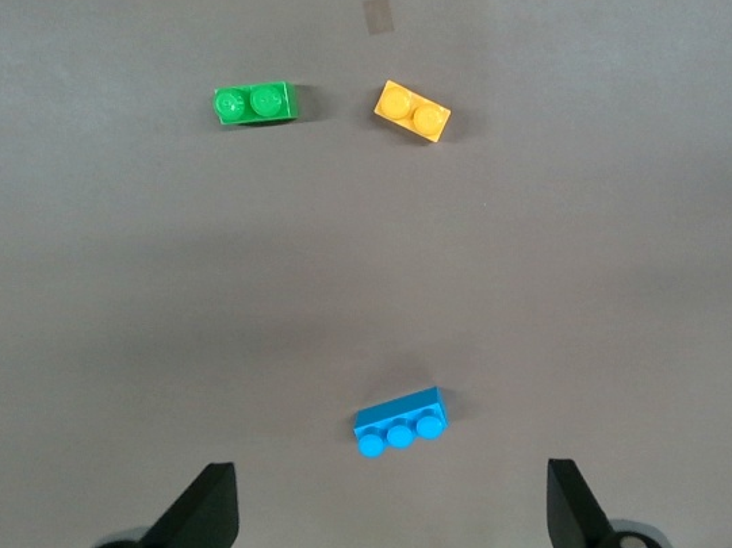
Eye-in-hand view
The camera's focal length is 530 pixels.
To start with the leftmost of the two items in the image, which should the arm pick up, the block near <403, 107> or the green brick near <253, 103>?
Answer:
the green brick
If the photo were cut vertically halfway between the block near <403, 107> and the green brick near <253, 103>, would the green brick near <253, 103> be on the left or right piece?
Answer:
left
